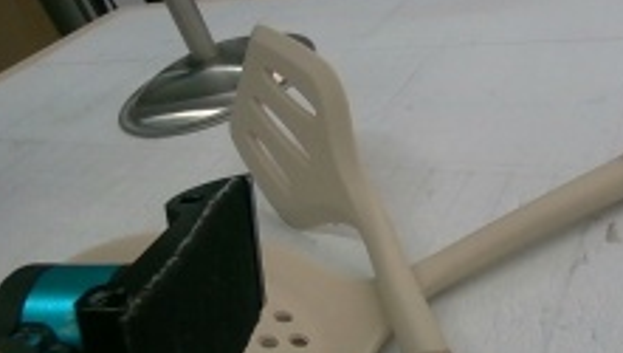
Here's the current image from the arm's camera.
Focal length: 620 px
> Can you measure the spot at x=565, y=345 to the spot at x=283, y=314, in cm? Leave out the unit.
10.2
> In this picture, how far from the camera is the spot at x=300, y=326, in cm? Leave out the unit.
22.4
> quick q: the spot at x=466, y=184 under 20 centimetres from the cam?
no
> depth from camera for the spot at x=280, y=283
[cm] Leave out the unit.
24.3
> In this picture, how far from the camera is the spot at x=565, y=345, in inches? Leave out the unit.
7.2
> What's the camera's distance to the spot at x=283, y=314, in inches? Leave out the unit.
9.1
